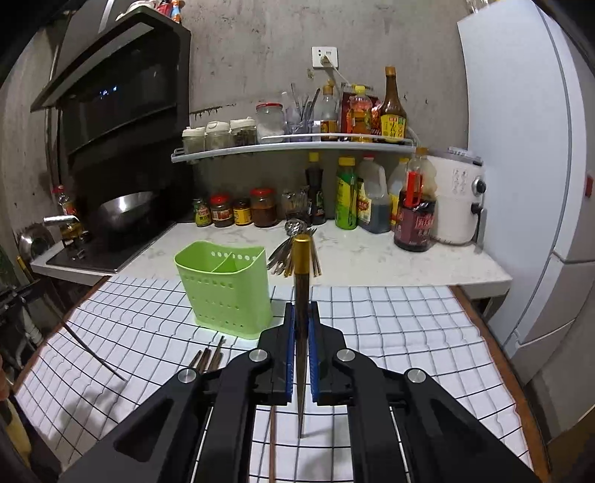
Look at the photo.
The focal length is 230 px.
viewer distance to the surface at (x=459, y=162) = 52.4 centimeters
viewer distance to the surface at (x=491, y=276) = 46.3 centimeters
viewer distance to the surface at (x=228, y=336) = 35.2 centimeters
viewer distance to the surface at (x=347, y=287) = 47.5 centimeters
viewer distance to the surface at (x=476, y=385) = 21.2 centimeters
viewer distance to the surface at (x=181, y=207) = 87.0 centimeters
